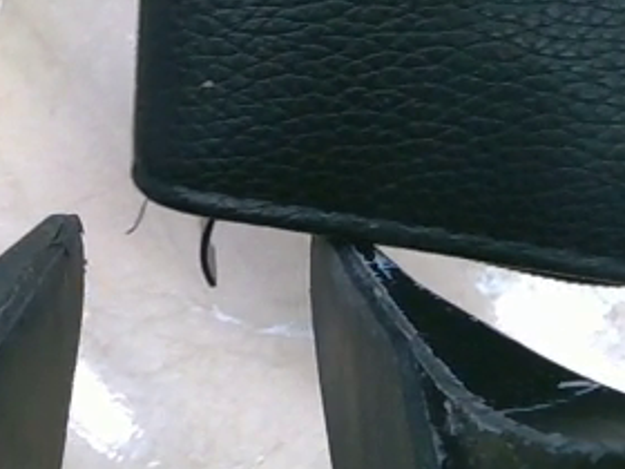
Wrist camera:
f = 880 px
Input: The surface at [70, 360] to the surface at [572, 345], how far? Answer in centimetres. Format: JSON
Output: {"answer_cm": 24.0}
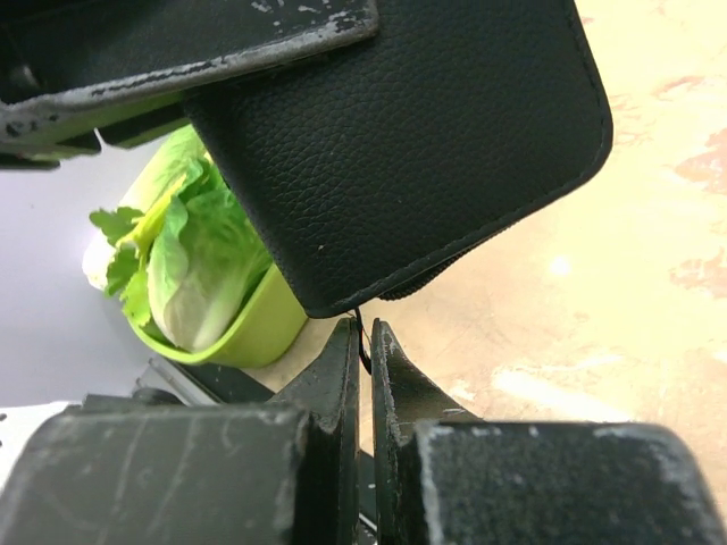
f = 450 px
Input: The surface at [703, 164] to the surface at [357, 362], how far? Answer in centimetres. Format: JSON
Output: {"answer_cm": 28.3}
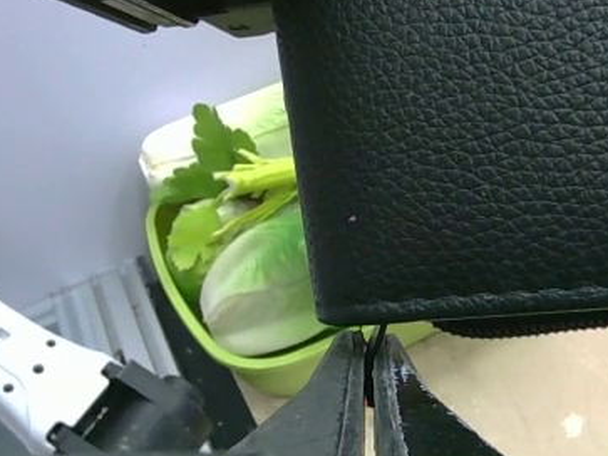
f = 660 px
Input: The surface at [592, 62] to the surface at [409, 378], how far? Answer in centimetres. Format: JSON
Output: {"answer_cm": 5.9}
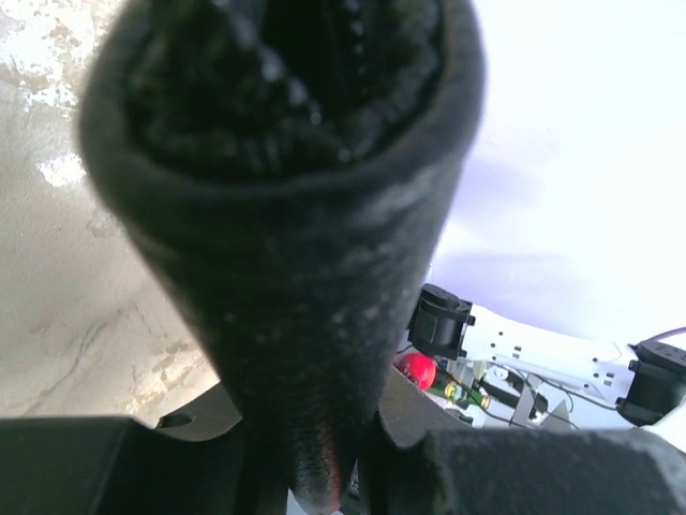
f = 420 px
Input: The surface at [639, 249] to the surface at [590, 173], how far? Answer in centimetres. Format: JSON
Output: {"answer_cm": 15.6}
